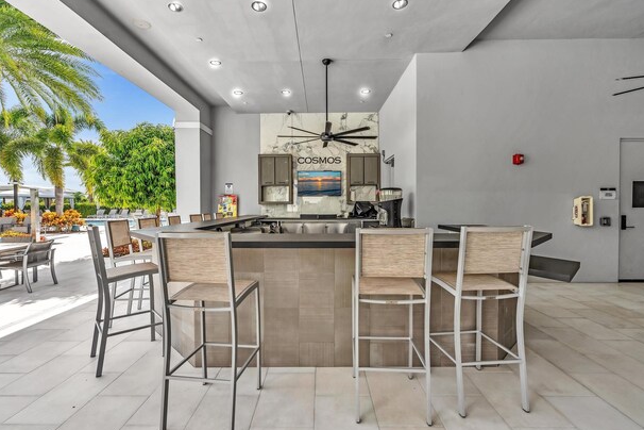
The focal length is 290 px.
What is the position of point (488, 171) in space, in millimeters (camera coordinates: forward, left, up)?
(4206, -2375, 617)

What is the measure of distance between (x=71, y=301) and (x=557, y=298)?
6.05m

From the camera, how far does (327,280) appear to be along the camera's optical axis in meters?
2.12

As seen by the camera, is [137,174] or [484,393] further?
[137,174]

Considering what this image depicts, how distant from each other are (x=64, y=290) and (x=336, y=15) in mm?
5045

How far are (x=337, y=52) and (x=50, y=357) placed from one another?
4504 millimetres

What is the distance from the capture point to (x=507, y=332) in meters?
2.31

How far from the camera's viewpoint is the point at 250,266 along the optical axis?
212 cm

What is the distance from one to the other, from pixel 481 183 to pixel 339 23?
2.86m

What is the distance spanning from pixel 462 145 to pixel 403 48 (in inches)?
61.9

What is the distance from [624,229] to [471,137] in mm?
2684

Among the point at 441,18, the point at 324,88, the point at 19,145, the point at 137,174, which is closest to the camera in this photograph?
the point at 441,18

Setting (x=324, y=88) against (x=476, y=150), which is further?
(x=324, y=88)

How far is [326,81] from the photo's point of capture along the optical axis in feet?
15.5

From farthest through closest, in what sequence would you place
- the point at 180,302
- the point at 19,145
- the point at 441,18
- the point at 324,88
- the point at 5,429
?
the point at 19,145 > the point at 324,88 > the point at 441,18 > the point at 180,302 > the point at 5,429

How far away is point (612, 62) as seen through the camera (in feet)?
13.9

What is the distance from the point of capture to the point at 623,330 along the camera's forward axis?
282 centimetres

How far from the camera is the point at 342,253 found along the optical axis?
6.91 feet

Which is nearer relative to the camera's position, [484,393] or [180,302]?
[484,393]

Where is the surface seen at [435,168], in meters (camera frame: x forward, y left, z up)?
(4.18, -1.61, 0.66)

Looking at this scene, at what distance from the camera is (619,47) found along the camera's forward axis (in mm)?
4234

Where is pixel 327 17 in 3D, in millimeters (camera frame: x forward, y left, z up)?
(3287, -65, 2242)

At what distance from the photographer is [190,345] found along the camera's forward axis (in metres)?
2.18
